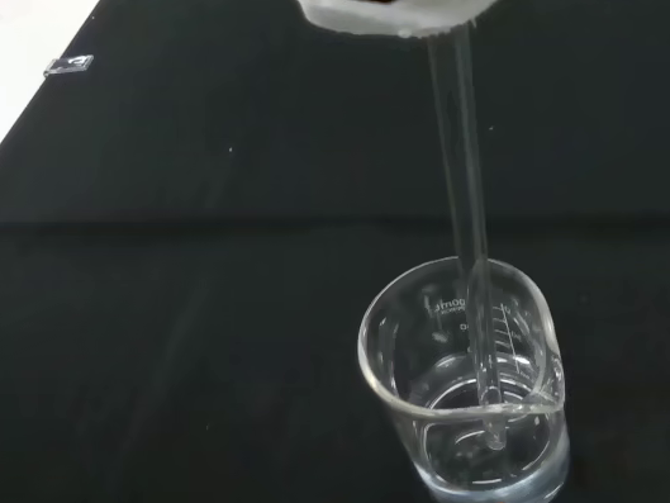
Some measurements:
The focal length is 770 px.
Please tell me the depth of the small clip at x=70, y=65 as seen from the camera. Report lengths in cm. ~68.2 cm
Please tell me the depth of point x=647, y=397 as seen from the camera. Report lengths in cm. ~33.9 cm
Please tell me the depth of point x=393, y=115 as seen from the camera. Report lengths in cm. ~51.1 cm
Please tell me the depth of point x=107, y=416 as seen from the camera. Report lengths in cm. ~41.5 cm
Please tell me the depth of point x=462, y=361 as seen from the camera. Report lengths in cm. ~33.4 cm
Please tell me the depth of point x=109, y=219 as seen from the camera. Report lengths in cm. ~52.4 cm
